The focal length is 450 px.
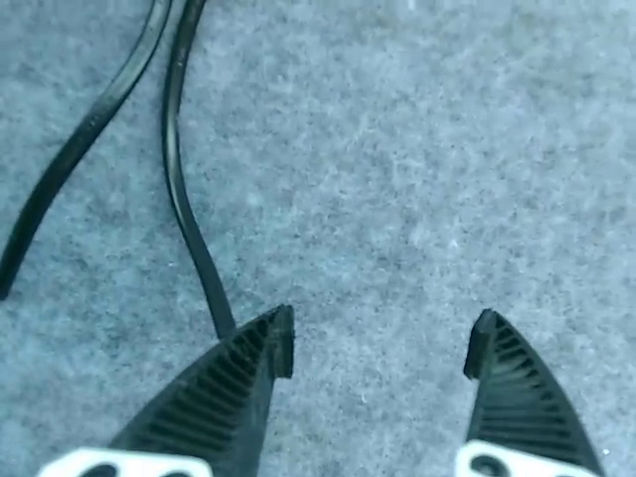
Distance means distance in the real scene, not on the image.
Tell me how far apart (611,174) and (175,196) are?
0.462 ft

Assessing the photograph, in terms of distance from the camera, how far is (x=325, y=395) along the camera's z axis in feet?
0.45

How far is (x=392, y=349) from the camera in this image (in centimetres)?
14.0

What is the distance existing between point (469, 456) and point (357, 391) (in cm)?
6.7

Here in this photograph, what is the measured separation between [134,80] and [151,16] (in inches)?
0.83

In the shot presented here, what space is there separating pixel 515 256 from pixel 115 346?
0.13 m

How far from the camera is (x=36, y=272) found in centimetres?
13.4

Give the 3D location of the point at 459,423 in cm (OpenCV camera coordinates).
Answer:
(4.1, 5.8, 14.0)

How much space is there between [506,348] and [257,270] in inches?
2.88

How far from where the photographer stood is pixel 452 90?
0.479ft

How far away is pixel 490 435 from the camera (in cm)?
8.2

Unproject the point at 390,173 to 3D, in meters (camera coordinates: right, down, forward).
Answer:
(0.019, -0.021, 0.143)

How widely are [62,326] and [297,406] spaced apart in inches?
2.92

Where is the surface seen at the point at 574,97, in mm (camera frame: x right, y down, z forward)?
(82, -47, 150)

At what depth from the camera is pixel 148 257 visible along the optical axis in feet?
0.45

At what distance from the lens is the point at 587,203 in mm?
148

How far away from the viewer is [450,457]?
0.458 feet

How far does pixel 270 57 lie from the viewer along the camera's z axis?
14.2cm
